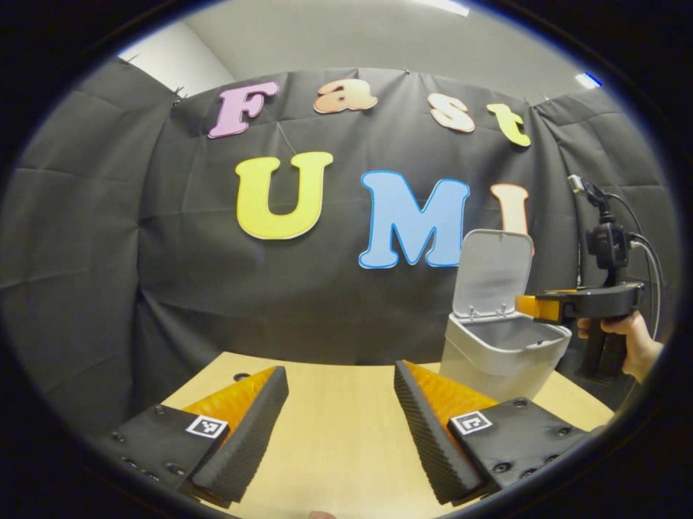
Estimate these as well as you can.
shallower of the spot at (366,436) and the spot at (374,184) - the spot at (366,436)
estimated depth of the spot at (145,308) - 75.4 cm
camera depth of the spot at (408,173) - 78.4 cm
range the spot at (408,173) to the spot at (366,436) - 93.5 cm
